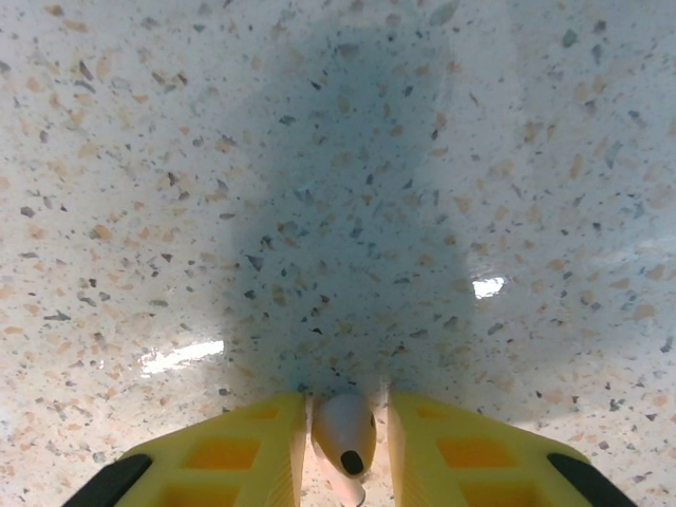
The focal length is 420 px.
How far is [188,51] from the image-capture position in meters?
0.068

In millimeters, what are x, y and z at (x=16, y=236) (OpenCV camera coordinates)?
(-63, -4, 80)

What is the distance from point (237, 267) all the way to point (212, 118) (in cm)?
2.8

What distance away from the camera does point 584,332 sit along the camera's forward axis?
8.4cm

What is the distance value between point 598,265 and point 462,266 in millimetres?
26

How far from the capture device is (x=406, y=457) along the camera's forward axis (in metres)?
0.067

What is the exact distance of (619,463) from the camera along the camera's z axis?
9.6cm

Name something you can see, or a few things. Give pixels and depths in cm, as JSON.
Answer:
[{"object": "pale earbud", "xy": [340, 428], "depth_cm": 8.3}]

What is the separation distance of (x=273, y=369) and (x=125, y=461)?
33 millimetres

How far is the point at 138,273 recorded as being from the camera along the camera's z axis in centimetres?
8.2

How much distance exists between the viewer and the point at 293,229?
0.078 meters

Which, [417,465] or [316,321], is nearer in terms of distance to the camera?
[417,465]

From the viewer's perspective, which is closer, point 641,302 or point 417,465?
point 417,465

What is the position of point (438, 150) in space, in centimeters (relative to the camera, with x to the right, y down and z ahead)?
(1.7, -1.9, 7.3)

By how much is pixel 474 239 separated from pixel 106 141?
6.9cm

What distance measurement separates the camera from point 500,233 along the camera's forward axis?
77 mm

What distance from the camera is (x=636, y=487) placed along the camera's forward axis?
98 millimetres
